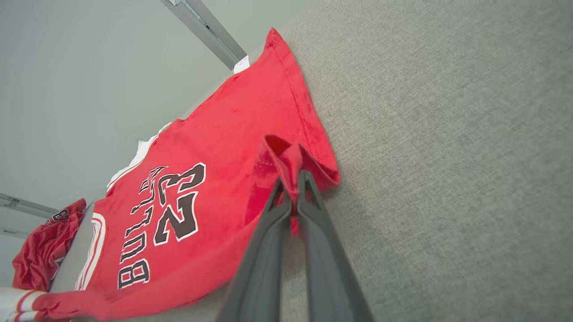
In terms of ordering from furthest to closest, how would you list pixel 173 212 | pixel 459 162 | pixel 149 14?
pixel 149 14, pixel 173 212, pixel 459 162

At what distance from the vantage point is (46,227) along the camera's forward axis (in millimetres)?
427

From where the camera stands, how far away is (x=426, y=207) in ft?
0.396

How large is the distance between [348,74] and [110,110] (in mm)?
724

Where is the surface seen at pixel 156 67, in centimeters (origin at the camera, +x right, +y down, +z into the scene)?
(-35.6, -25.6, 59.5)

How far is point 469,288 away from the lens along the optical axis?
0.100m

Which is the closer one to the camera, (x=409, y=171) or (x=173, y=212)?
(x=409, y=171)

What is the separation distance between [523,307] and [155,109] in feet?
2.638

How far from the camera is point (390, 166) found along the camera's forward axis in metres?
0.139

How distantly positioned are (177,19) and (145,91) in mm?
224

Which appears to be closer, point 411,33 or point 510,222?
point 510,222

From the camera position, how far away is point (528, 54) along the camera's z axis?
123 millimetres

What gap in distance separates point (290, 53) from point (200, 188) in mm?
175

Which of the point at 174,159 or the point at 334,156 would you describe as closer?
the point at 334,156

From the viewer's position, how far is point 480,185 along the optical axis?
4.39 inches

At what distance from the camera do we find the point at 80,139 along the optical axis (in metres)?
0.665

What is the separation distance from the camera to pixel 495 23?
143 millimetres

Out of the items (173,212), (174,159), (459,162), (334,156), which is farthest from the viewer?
(174,159)

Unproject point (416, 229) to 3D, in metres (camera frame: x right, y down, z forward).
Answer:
(0.071, 0.038, 0.119)

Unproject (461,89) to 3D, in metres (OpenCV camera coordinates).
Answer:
(0.111, -0.045, 0.136)

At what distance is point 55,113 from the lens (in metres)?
0.590

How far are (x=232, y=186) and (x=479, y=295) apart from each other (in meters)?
0.170
